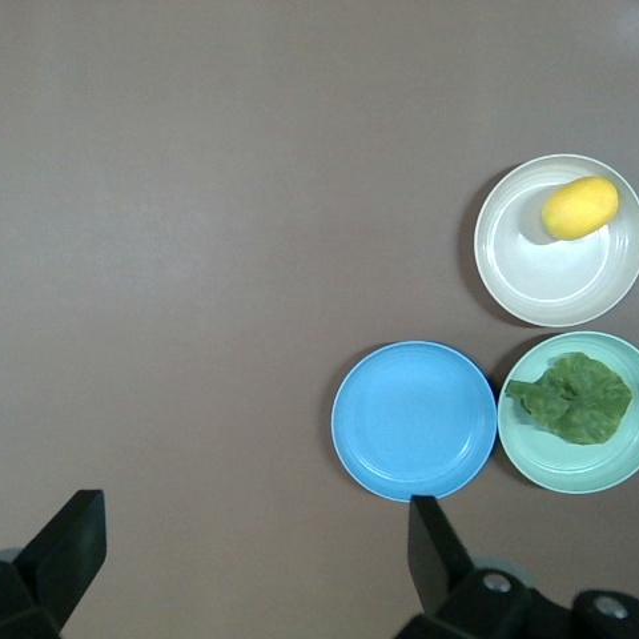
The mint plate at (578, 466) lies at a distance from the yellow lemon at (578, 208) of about 12.4 inches.
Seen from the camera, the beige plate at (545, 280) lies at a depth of 24.1 inches.
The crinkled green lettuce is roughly 4.5 inches across.
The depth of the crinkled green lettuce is 24.4 inches.
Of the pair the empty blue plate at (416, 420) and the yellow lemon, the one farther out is the empty blue plate.
